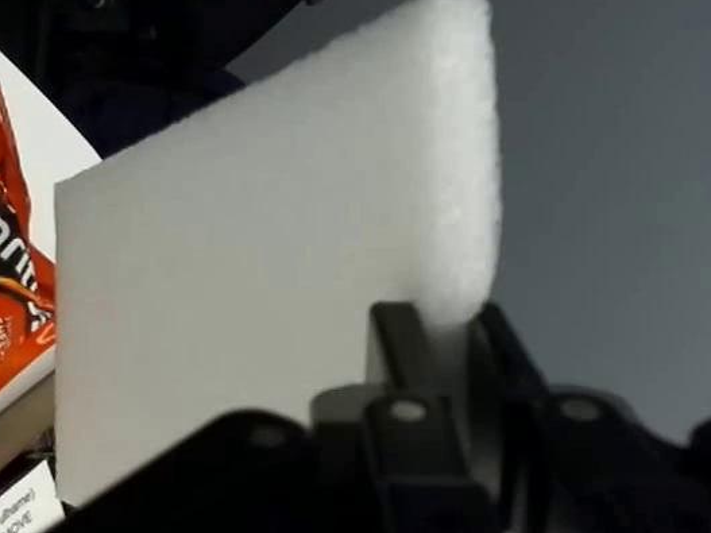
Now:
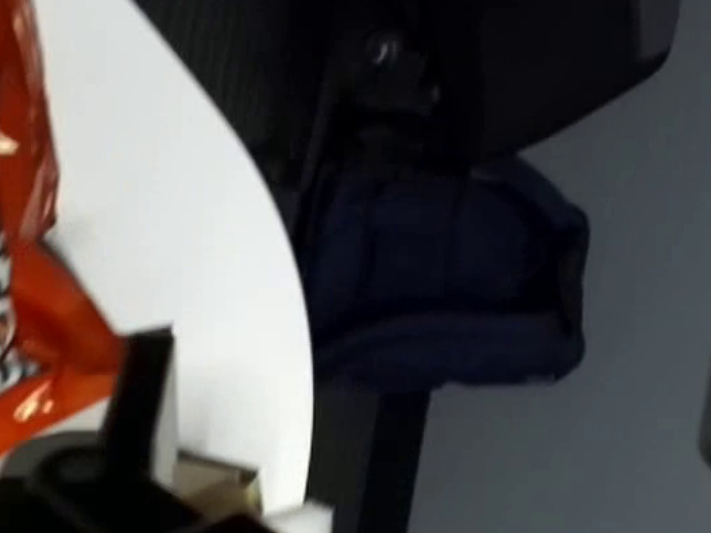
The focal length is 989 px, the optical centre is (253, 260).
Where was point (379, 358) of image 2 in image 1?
hidden
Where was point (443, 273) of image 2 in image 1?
hidden
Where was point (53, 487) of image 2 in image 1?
on the gripper
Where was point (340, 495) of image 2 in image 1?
hidden
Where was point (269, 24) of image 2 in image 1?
out of view
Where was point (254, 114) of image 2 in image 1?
out of view
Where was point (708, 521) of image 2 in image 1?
hidden
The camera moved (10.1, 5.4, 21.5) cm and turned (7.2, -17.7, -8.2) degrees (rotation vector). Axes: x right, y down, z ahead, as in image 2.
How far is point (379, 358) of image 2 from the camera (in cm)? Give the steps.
In image 1: hidden, so can't triangulate
Depth by eye: about 133.5 cm
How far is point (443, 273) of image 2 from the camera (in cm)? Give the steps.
In image 1: hidden, so can't triangulate
Depth by eye: about 139.1 cm
